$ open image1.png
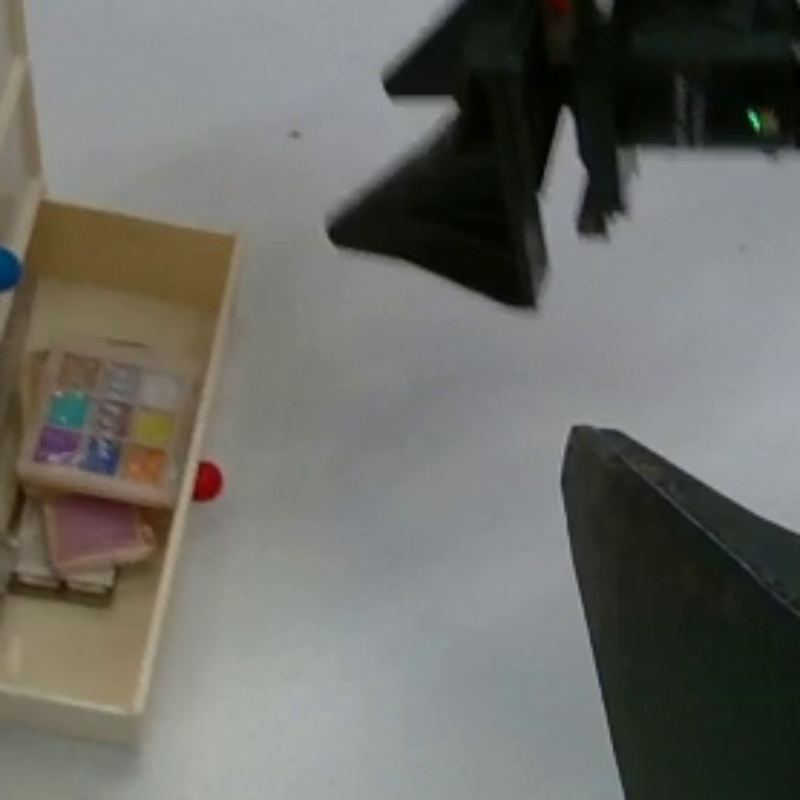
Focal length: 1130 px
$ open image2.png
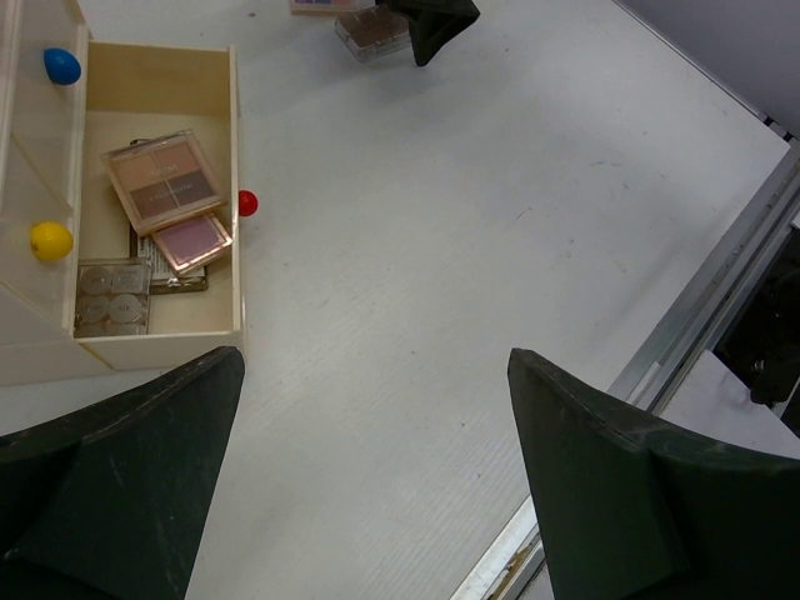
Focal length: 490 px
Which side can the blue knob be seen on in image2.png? left
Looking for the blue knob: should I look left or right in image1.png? left
